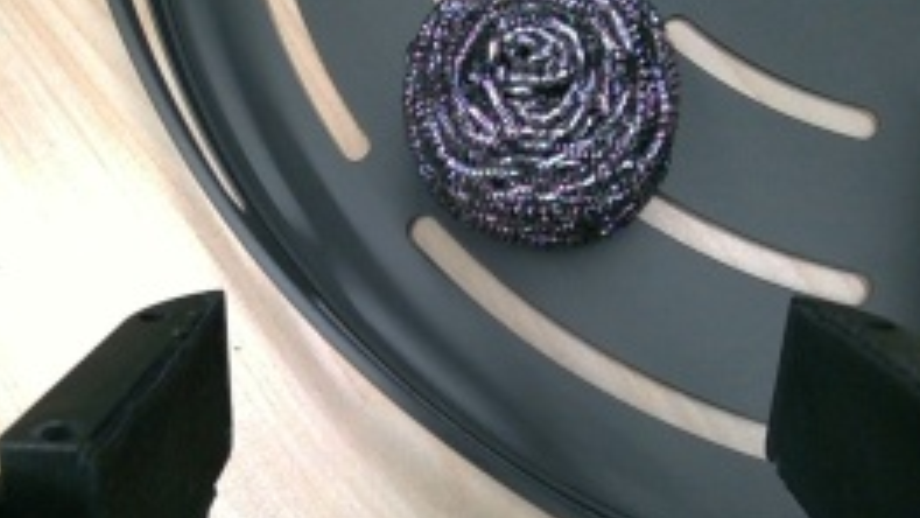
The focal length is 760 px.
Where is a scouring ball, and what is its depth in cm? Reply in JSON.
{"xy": [543, 99], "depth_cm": 15.0}
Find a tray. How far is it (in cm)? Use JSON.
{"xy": [809, 5], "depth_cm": 18.7}
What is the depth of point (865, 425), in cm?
8.0
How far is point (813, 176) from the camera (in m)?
0.183
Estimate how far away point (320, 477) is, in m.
0.184
